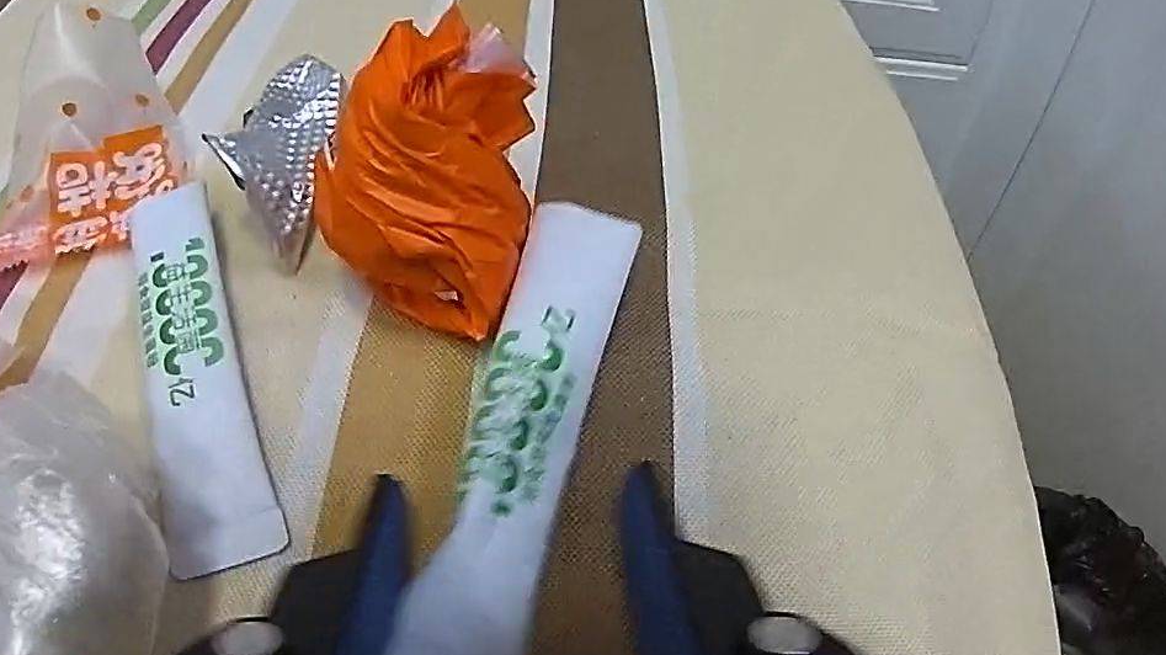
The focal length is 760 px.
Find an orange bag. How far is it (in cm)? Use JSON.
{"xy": [424, 207], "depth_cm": 12.5}
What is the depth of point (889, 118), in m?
0.20
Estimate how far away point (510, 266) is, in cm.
13.7
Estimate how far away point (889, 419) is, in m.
0.14
